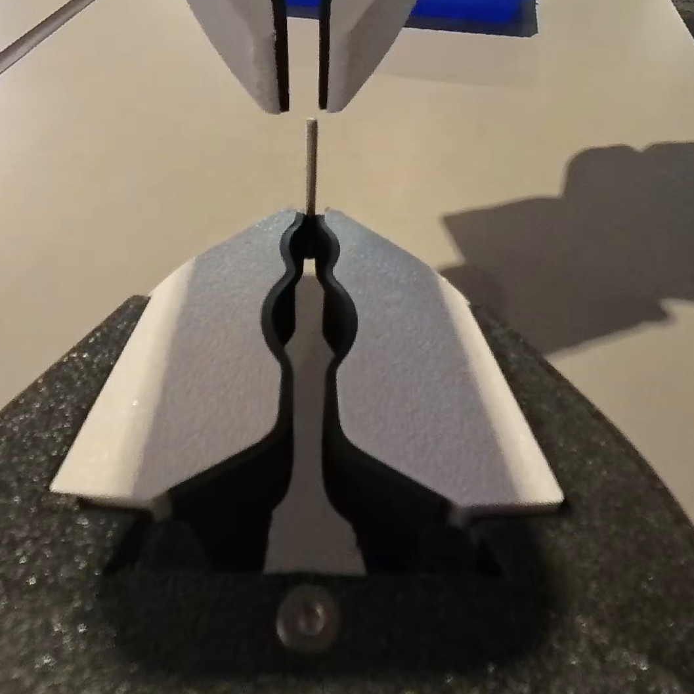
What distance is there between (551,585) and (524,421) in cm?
2.2

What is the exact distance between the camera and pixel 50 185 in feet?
1.042

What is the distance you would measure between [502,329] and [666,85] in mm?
434

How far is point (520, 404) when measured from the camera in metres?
0.081

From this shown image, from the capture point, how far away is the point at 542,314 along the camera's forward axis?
0.896 feet

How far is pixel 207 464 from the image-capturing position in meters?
0.070

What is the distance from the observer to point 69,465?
6.8 centimetres

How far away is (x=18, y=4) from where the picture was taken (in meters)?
0.471

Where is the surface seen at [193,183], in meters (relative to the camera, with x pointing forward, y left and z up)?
(0.321, 0.100, 0.107)

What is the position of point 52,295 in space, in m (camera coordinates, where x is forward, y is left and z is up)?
(0.269, 0.156, 0.029)

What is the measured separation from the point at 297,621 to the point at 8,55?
0.541 metres

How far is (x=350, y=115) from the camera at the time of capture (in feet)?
1.208

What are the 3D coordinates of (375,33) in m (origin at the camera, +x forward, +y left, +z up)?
(0.095, -0.005, 0.062)

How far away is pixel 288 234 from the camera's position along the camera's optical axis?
4.33 inches

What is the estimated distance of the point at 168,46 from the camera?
424 millimetres

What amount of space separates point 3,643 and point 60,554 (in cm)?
1.1
